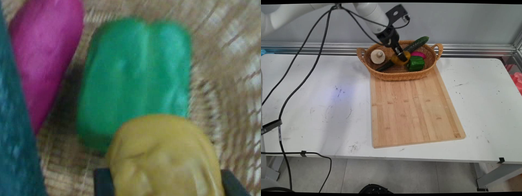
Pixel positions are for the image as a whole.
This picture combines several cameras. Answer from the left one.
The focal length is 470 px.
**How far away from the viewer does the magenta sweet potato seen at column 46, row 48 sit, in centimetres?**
29.0 cm

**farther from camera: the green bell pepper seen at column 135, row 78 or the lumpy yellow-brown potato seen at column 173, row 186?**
The green bell pepper

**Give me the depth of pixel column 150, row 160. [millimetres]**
164 mm

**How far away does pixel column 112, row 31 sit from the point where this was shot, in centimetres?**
27.8 cm

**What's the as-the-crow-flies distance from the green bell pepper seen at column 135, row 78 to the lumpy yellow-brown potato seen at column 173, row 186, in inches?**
4.5 in

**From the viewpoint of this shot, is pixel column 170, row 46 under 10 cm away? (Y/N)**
N

